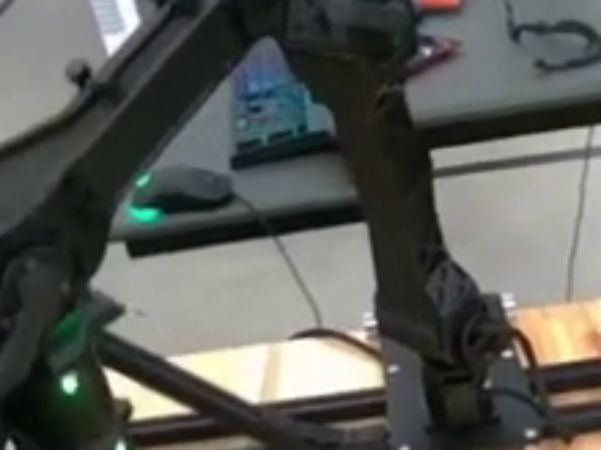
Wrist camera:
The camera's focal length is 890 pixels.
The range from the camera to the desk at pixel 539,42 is 112 centimetres.
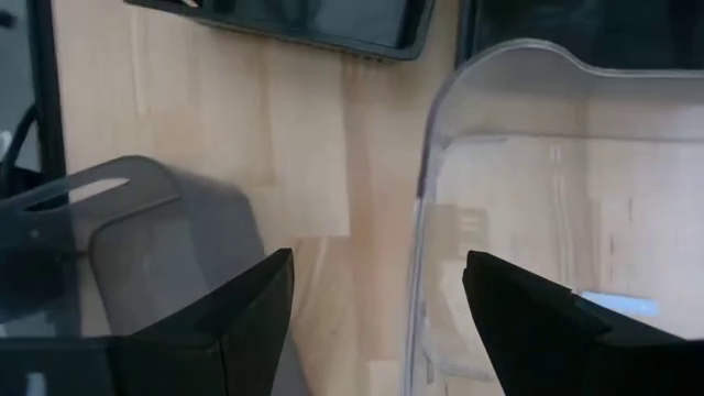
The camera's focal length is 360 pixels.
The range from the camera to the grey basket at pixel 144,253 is 23 centimetres.
